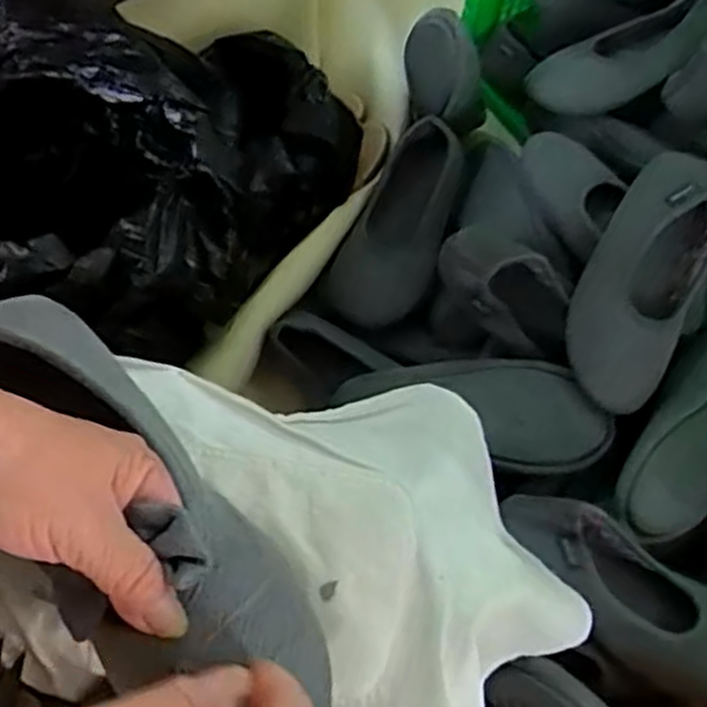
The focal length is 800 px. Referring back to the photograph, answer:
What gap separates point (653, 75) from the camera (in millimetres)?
846

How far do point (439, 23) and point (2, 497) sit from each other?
63.8 cm

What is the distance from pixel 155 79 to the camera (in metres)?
0.638

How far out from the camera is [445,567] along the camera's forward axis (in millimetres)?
373

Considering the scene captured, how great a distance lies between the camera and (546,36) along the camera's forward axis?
95.8 cm

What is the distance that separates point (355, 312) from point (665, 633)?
39.2cm

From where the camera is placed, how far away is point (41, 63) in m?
0.646

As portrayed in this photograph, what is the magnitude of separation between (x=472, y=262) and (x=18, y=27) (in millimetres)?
418

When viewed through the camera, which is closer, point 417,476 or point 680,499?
point 417,476

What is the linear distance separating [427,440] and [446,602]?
9.3 cm

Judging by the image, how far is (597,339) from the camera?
2.327ft

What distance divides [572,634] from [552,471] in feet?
0.826

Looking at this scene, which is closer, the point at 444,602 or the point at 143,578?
the point at 143,578

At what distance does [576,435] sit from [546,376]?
58mm

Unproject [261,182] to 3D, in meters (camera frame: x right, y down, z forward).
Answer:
(-0.091, -0.168, 0.793)

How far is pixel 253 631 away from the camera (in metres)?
0.321

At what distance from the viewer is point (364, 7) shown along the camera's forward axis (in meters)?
0.995

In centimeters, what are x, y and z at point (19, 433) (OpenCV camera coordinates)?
(-12.0, 2.9, 28.3)

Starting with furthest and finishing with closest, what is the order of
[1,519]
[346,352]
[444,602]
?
[346,352], [444,602], [1,519]

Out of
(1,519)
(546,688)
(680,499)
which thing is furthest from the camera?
(680,499)

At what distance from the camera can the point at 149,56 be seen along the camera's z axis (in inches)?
25.42

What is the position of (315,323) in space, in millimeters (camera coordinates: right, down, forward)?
(-38, -30, 807)

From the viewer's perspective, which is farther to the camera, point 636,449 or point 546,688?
point 636,449
